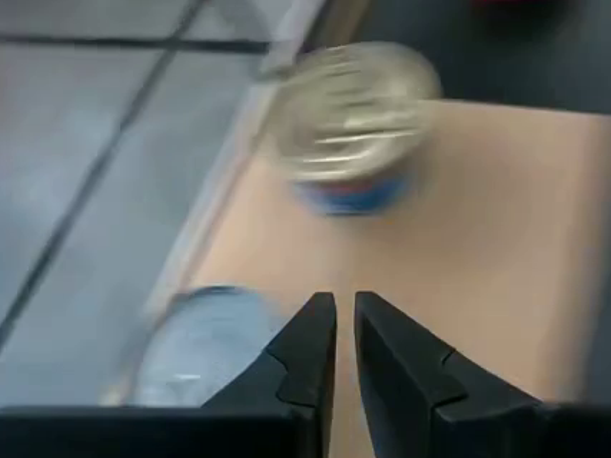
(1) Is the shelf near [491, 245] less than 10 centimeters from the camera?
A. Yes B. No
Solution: B
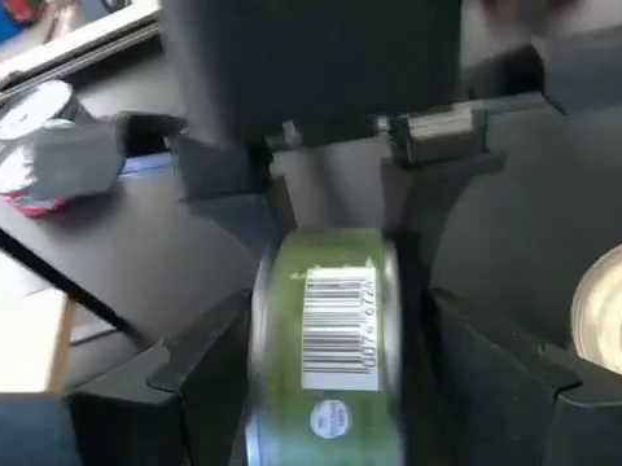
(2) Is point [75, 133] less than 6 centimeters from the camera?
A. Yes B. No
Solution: B
